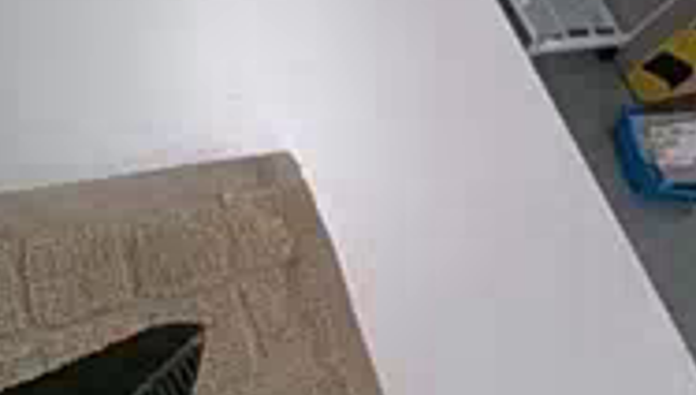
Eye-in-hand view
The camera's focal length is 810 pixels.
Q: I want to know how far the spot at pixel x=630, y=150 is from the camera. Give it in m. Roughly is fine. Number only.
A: 1.82
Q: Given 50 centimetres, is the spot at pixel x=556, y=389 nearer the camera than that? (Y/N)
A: Y.
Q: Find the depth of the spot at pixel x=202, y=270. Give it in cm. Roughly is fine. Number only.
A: 27
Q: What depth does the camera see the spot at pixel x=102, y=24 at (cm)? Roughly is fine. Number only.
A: 30
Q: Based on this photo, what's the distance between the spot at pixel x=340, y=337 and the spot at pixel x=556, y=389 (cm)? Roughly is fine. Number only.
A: 11
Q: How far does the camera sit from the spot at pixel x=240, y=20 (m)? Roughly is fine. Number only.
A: 0.33
